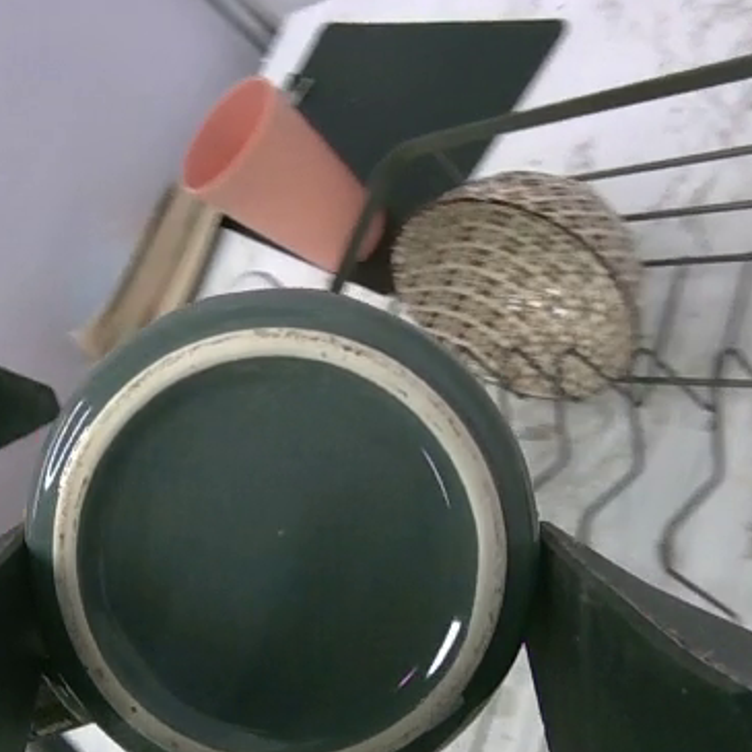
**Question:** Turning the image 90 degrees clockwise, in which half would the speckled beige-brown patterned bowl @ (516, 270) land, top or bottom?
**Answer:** Bottom

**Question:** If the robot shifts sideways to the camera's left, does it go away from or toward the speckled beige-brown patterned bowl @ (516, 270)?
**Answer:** Away from

